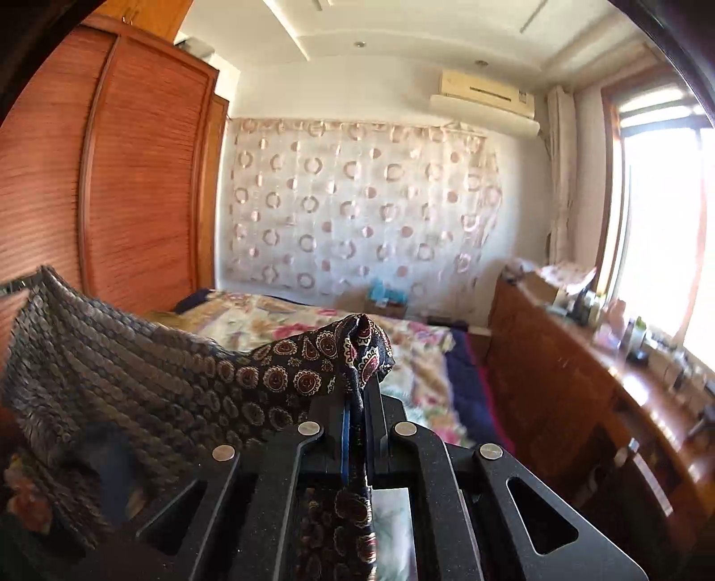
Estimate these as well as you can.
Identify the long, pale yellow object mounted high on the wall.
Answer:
It is an air conditioner.
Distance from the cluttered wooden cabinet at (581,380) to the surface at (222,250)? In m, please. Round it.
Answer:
2.7
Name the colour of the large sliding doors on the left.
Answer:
The sliding doors are reddish brown.
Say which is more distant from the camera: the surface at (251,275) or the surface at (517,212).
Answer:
surface at (251,275)
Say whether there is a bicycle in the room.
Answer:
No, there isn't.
